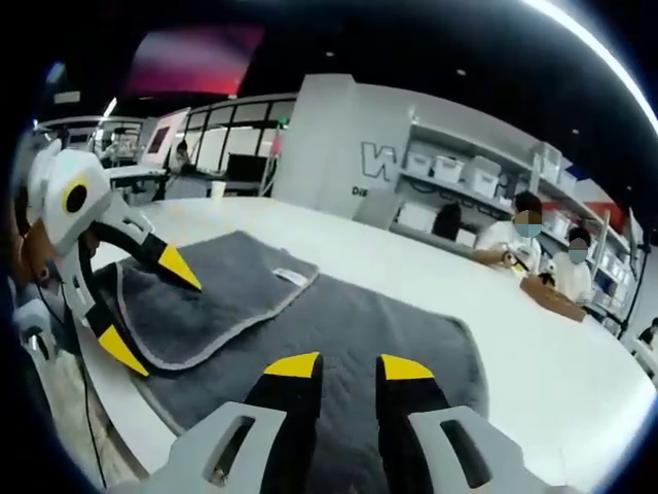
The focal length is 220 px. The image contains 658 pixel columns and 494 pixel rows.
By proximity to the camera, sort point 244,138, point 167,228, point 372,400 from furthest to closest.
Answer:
point 244,138
point 167,228
point 372,400

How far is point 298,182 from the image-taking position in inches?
109.52

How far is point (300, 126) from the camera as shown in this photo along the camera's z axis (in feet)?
8.448

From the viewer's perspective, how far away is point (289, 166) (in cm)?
274.9

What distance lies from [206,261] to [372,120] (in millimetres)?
2770

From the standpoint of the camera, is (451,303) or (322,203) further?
(322,203)

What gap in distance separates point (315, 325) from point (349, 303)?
0.281 feet

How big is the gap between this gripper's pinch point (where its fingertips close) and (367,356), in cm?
10.5

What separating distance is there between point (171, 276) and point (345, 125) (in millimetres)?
2880

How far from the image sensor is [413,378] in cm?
8.0

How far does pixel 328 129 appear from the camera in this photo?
2.513 m

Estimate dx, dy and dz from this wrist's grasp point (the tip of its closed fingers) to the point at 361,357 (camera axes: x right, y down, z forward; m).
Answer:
(0.012, 0.052, 0.085)

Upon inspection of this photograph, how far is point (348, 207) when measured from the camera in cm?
273.8

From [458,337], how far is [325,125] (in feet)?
9.572

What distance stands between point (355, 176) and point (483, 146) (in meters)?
1.614

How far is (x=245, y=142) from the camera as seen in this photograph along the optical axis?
11.430ft

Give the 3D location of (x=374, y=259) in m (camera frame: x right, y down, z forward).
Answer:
(0.094, 0.011, 0.577)

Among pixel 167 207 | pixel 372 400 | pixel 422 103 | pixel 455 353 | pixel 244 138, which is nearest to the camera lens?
pixel 372 400

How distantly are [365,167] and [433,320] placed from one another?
2546 mm

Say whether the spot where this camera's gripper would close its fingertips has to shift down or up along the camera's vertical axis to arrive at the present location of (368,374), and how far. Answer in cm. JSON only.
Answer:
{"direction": "down", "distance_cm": 6.1}

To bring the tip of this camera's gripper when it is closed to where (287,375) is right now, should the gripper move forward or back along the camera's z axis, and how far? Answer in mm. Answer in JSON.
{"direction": "back", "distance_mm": 48}

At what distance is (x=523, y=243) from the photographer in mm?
1192

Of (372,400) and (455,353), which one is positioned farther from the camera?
(455,353)

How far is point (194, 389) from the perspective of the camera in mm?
116

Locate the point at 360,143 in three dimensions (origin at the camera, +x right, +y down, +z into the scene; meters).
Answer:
(0.261, -1.417, 2.486)

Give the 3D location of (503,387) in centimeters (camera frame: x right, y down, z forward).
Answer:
(21.0, 16.9, 18.1)
